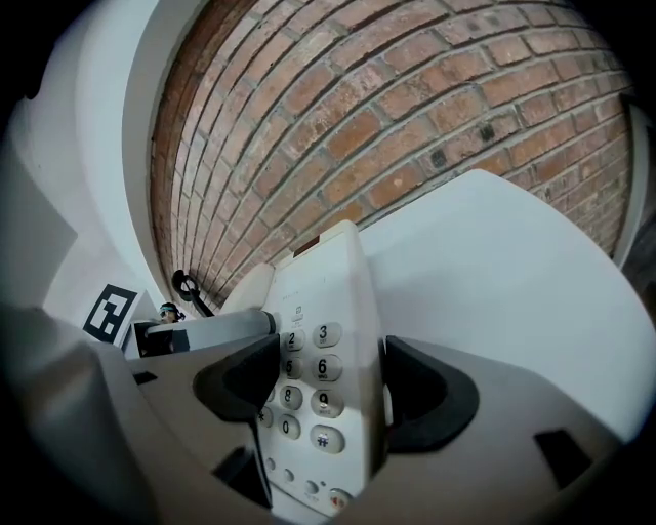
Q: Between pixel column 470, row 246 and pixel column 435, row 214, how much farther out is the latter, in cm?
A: Roughly 7.1 cm
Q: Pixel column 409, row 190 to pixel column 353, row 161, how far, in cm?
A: Roughly 12.0 cm
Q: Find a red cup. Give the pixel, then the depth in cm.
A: No red cup visible
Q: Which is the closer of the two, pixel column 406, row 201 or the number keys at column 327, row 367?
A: The number keys at column 327, row 367
